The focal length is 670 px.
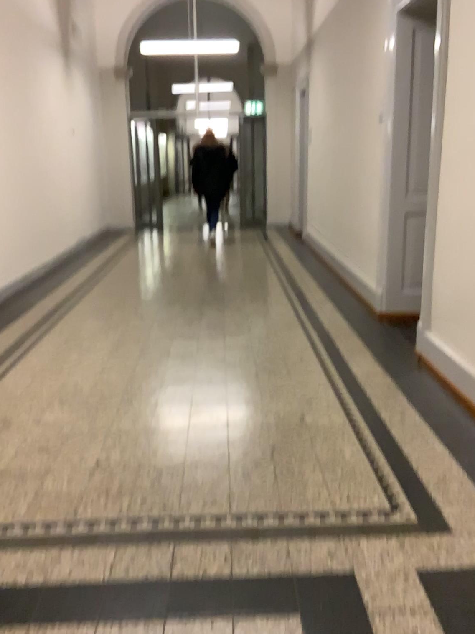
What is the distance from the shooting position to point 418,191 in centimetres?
476

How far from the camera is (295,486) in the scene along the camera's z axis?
276 cm

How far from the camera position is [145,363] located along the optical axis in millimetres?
4446

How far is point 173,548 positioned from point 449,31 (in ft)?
10.2

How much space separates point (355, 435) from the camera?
3.23 meters

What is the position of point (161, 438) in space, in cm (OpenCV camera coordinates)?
(-37, 59, 324)

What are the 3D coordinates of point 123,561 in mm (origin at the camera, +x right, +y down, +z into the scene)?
(-384, 824, 2264)

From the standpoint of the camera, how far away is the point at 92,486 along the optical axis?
9.14 feet

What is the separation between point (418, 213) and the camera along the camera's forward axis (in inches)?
190

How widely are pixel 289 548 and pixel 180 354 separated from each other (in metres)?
2.44

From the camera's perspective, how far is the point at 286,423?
3.40m

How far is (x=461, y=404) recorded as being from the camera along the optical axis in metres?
3.56

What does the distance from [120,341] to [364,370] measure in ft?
6.13

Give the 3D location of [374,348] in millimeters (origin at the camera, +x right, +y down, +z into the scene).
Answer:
(942, 214, 4592)

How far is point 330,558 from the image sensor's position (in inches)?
88.7

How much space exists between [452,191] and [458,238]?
1.04ft
